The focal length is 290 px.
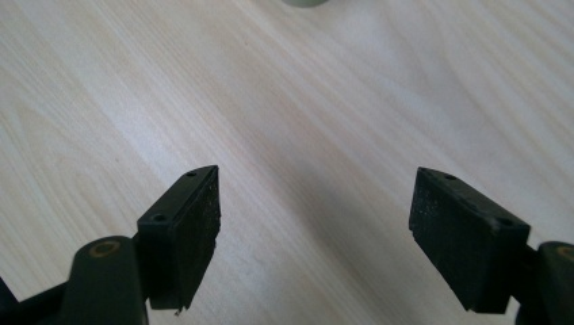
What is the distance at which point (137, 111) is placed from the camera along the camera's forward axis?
0.16m

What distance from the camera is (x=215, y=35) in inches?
6.04

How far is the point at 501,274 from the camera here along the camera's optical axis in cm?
6.7

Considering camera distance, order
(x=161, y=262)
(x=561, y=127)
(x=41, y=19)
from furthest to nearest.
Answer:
(x=41, y=19), (x=561, y=127), (x=161, y=262)

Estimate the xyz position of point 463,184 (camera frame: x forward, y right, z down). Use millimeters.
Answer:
(84, 51, 6)

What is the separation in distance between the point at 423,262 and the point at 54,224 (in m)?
0.19

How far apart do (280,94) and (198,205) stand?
0.281 ft

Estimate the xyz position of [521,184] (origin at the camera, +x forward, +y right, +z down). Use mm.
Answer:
(136, 110, 10)

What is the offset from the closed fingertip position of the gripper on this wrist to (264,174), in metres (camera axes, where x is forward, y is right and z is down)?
(0.036, -0.020, -0.003)

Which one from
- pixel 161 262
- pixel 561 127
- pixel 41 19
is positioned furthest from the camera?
pixel 41 19

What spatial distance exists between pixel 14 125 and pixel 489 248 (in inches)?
8.86

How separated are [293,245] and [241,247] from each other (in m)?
0.03

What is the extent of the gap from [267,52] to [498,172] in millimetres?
126

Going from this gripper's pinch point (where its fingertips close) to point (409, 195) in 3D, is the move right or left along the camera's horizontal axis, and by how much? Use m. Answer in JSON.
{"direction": "right", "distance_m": 0.050}

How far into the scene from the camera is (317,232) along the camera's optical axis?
145 mm

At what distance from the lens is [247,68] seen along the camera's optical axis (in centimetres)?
15.1

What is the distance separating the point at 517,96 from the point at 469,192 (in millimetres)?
92

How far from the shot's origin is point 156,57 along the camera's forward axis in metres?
0.16

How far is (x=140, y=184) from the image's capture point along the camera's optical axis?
0.509 feet

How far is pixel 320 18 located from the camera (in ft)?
0.48

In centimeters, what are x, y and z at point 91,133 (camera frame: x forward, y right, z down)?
(15.9, -10.6, -1.6)

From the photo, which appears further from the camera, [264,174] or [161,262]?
[264,174]

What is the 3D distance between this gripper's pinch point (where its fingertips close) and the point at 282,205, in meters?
0.04

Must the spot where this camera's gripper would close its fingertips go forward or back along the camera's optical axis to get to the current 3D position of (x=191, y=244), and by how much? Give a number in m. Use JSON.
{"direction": "back", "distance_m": 0.037}

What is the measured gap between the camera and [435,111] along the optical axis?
0.14 metres

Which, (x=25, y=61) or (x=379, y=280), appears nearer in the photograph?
(x=379, y=280)

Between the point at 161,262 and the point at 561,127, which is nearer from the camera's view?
the point at 161,262
